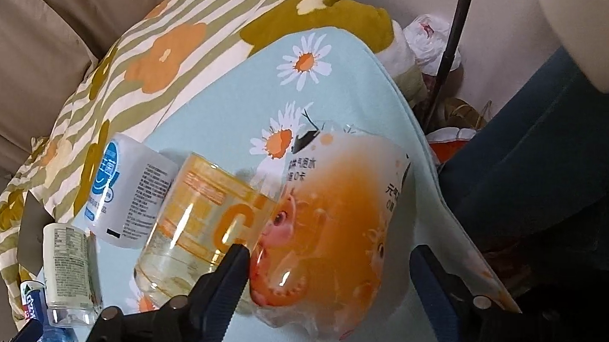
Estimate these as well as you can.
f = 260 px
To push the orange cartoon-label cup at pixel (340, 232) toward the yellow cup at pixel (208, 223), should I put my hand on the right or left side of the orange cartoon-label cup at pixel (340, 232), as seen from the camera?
right
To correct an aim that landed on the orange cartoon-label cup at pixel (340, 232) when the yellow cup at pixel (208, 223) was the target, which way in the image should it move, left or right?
left
